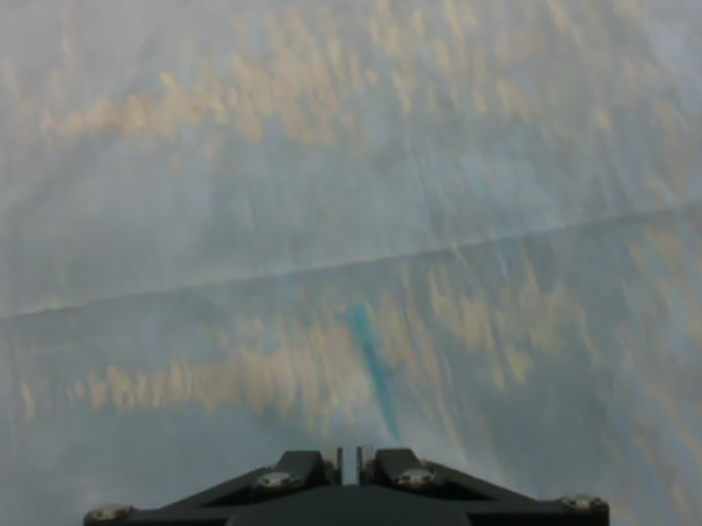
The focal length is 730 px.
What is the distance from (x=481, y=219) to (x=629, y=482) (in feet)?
0.46

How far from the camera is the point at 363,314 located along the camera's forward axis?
36.0cm

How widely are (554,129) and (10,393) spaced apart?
301mm

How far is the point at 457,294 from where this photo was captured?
357mm

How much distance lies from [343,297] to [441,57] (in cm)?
12.9

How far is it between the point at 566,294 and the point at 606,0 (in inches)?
5.74

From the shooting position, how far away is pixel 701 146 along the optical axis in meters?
0.35

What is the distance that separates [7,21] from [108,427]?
0.706 ft

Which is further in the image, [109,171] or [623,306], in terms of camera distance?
[109,171]

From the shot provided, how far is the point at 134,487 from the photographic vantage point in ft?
1.20

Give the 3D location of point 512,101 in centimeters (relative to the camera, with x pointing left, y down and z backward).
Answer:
(-8.0, -8.0, -36.0)

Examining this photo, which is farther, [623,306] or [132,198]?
[132,198]

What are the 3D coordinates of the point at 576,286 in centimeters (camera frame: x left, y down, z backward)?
(-10.8, 1.1, -35.2)

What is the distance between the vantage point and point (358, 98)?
1.203ft

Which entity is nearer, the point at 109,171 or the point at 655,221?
the point at 655,221

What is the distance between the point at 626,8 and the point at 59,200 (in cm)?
29.8

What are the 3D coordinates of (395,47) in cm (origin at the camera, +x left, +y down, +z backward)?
(-2.2, -10.8, -36.6)

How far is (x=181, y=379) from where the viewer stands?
1.199ft

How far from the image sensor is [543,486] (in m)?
0.35

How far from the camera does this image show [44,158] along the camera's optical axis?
378 mm

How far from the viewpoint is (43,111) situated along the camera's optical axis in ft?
1.24
